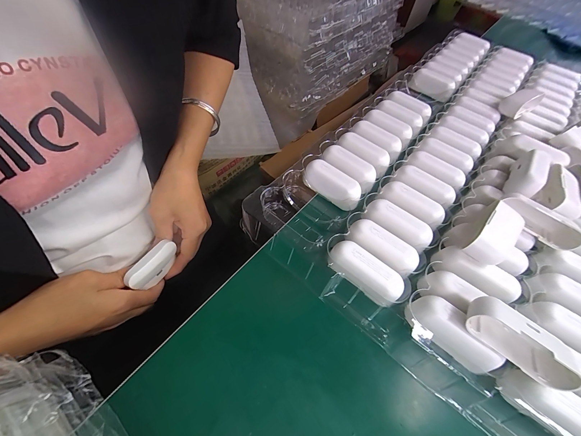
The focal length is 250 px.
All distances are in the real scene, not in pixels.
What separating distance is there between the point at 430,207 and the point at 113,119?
0.925 feet

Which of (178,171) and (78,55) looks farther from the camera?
(178,171)

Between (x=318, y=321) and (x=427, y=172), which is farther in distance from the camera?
(x=427, y=172)

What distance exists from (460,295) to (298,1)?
2.838ft

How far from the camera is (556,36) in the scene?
1.910ft

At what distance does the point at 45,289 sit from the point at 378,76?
156.2cm

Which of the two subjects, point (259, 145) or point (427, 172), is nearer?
point (427, 172)

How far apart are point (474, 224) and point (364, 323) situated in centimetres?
13.6

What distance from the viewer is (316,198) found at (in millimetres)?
268

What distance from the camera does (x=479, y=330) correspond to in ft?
0.573

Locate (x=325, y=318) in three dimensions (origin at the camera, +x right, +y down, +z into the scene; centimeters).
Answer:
(2.8, 8.0, 20.3)

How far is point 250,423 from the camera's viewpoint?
16.5 centimetres

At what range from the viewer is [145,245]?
0.314 m

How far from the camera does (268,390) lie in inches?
6.92

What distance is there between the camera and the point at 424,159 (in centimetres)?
27.6

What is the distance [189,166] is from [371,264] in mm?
239

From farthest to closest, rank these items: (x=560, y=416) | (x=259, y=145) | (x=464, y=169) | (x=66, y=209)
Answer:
(x=259, y=145) > (x=464, y=169) > (x=66, y=209) > (x=560, y=416)

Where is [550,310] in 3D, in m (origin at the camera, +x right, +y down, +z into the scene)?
(0.198, 0.070, 0.195)

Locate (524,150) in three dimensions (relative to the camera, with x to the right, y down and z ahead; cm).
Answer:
(24.9, -7.2, 27.1)

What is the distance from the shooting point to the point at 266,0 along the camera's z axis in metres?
0.714

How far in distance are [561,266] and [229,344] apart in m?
0.283

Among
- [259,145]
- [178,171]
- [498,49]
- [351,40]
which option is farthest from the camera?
[351,40]

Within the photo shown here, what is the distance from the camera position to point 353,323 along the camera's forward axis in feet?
0.663
